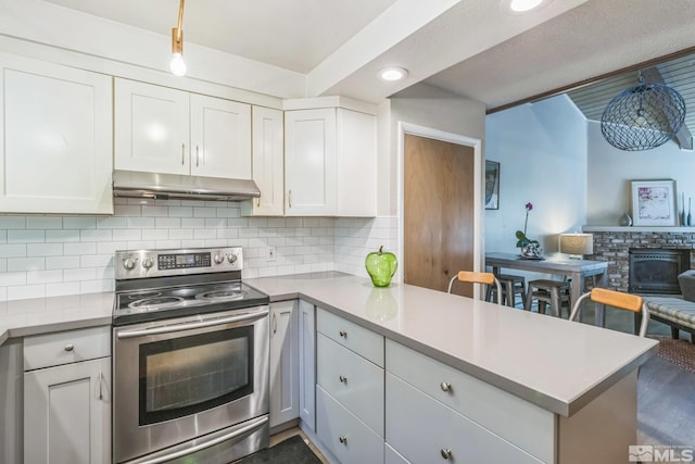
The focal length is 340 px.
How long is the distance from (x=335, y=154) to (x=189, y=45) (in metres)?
1.11

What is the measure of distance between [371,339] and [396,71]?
4.94ft

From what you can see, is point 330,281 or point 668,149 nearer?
point 330,281

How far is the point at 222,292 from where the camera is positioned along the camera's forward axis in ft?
6.77

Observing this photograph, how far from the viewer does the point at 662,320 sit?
3.56m

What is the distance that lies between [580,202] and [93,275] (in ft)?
24.6

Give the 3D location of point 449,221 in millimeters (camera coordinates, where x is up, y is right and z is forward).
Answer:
(90, 844, 2822)

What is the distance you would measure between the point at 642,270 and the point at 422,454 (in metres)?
7.27

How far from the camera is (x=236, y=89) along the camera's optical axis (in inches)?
88.0

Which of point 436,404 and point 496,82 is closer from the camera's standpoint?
point 436,404

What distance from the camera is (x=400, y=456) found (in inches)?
52.6

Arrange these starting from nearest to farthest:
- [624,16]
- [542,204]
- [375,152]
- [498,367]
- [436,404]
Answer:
[498,367], [436,404], [624,16], [375,152], [542,204]

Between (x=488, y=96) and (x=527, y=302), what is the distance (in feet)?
7.14

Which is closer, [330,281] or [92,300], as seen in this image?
[92,300]

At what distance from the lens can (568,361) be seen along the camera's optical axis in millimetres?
1006

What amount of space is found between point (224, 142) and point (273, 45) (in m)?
0.68

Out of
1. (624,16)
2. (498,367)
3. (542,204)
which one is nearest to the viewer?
(498,367)

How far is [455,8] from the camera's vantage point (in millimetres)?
1409

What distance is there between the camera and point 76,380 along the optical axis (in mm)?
1492

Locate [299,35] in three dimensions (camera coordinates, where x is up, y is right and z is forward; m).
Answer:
(1.16, -0.29, 2.01)

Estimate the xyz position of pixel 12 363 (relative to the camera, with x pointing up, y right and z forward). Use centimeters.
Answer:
(-53, -136, 138)

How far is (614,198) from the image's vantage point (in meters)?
6.62

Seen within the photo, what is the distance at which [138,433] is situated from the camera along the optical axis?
1594 millimetres
